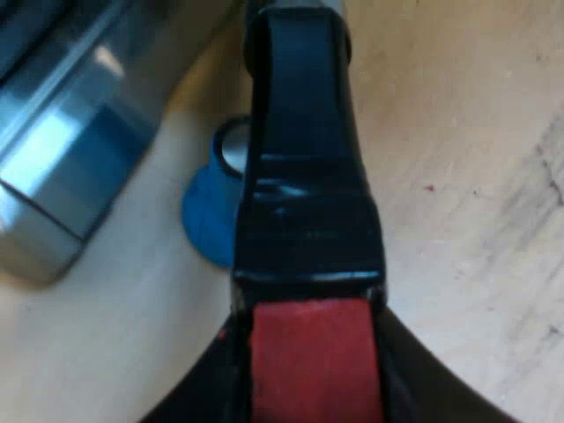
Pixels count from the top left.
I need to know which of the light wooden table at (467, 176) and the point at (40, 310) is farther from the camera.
light wooden table at (467, 176)
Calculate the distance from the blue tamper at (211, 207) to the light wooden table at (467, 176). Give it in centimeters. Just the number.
12.3
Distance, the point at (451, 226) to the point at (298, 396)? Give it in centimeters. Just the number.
18.2
